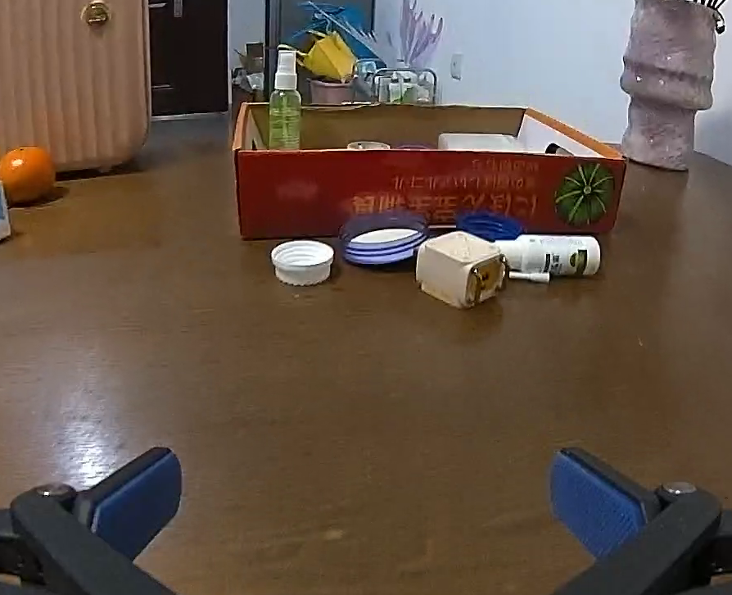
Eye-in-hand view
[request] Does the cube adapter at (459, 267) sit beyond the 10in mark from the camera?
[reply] Yep
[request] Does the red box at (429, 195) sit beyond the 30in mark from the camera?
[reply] Nope
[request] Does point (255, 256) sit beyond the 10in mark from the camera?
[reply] Yep
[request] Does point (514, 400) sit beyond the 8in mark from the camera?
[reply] Yep
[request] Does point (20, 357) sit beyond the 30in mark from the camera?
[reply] Nope
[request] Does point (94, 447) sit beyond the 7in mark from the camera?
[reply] Yep
